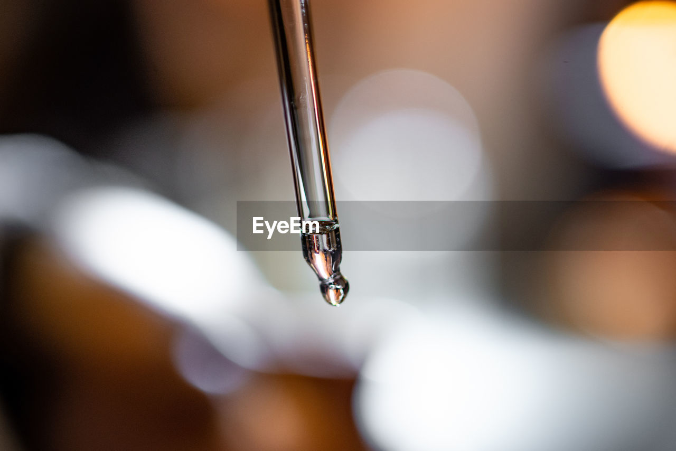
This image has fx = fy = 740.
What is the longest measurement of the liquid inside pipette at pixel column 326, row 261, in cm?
1.5 centimeters end to end.
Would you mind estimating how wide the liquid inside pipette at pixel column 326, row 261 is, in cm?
About 0.6 centimeters.
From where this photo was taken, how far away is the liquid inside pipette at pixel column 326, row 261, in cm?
About 13.0 centimeters.
